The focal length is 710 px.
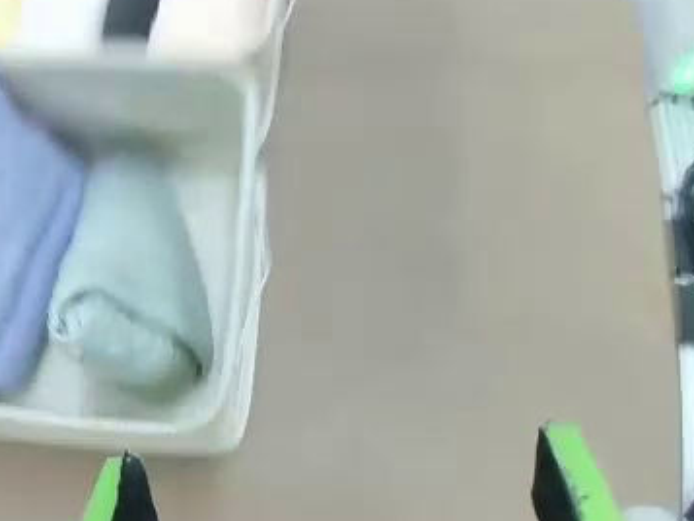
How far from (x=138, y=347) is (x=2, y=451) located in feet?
0.678

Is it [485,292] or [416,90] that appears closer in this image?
[485,292]

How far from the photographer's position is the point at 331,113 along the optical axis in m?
0.563

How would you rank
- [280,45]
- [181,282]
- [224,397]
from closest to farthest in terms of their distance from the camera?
[224,397], [181,282], [280,45]

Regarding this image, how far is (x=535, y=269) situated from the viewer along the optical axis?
21.30 inches

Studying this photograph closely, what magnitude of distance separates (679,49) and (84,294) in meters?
0.788

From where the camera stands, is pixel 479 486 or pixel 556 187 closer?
pixel 479 486

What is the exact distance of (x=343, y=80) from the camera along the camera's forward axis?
1.883ft

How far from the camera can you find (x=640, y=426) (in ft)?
1.674

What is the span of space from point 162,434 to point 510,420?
0.883 ft

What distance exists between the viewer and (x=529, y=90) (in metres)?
0.591

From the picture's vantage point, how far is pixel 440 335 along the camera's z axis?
1.696ft

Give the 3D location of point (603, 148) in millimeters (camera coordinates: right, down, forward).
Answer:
(224, -96, 582)

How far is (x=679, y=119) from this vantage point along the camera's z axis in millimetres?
783

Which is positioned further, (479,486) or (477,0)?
(477,0)

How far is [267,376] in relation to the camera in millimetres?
494

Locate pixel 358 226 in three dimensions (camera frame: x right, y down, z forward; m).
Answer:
(0.009, -0.026, 0.536)

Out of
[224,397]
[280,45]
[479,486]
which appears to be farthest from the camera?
[280,45]

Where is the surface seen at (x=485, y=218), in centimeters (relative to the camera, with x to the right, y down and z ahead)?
(10.9, -3.3, 55.0)

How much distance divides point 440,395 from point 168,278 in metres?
0.227

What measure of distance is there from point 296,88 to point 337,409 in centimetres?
26.0

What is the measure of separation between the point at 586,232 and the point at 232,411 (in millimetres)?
315

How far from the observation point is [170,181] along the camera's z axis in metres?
0.507
